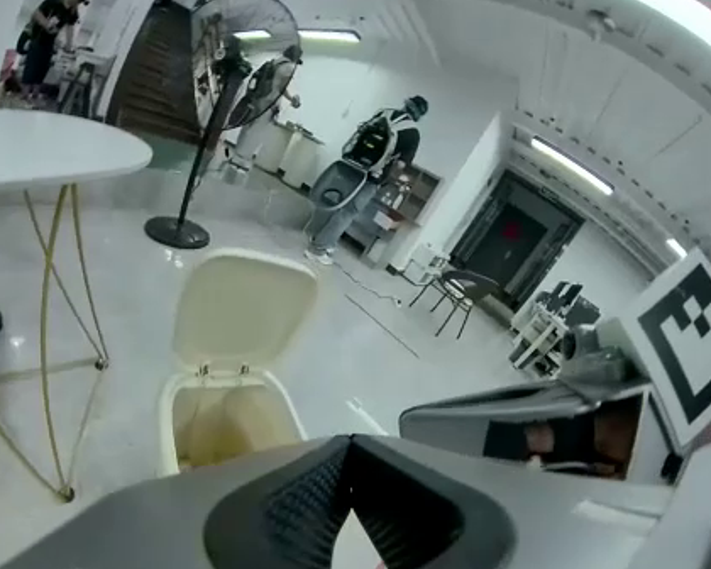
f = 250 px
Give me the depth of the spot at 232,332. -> Roughly 14 inches.
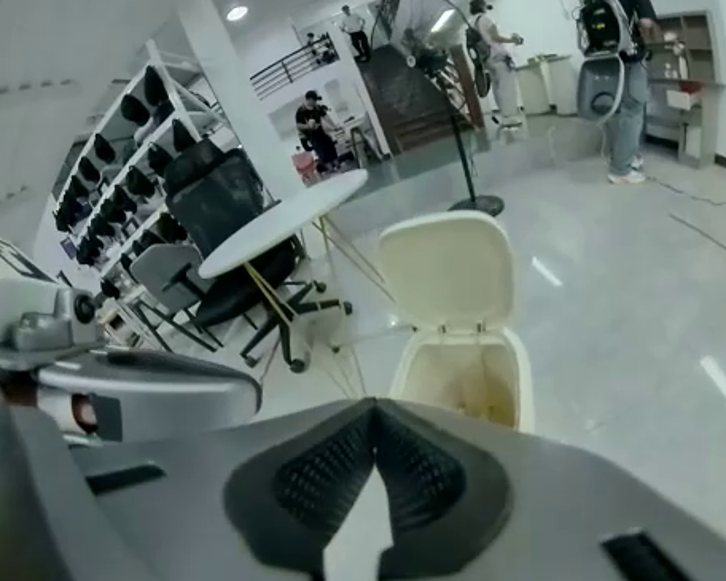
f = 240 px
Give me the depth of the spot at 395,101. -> Roughly 124 inches.
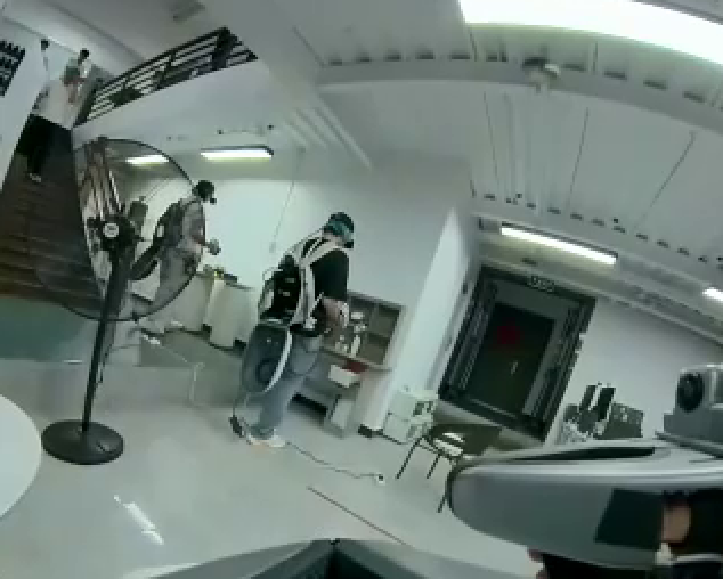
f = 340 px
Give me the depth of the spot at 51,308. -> Roughly 95 inches.
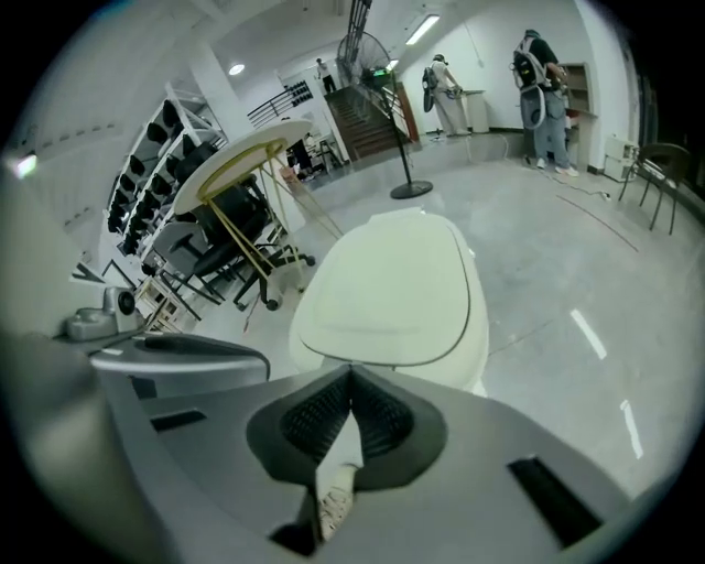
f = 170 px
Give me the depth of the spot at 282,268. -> Roughly 49 inches.
